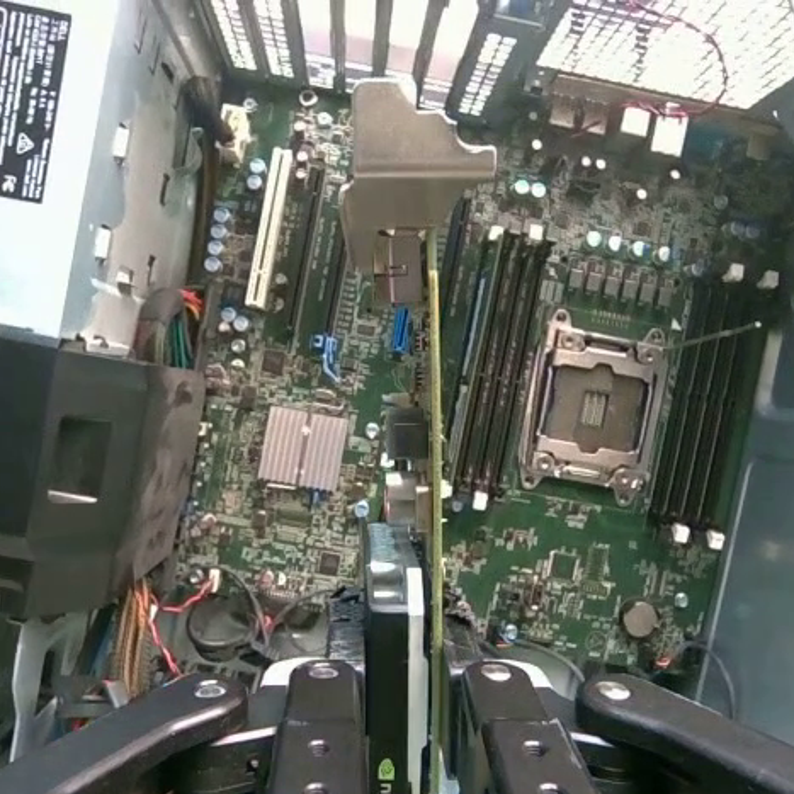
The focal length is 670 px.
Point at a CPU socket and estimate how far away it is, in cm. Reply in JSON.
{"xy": [599, 383], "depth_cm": 37.8}
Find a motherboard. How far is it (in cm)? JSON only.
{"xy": [611, 271], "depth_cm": 37.7}
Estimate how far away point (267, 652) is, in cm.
33.5
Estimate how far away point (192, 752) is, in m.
0.092
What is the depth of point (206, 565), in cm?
37.4
